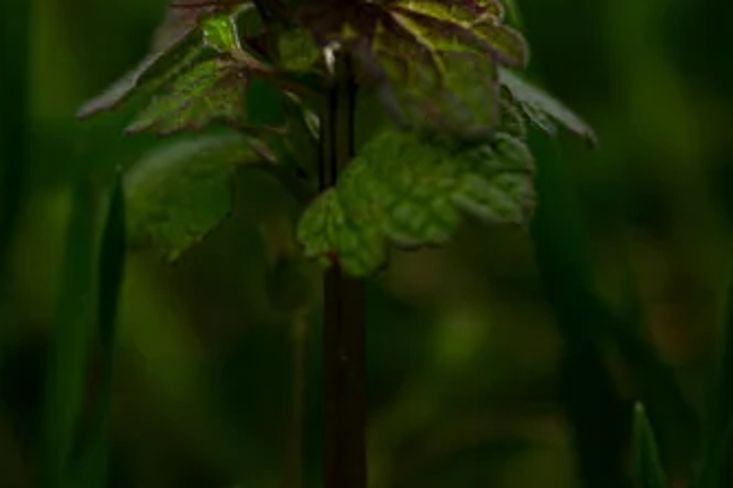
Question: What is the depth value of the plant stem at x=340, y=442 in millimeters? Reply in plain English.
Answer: Around 146mm.

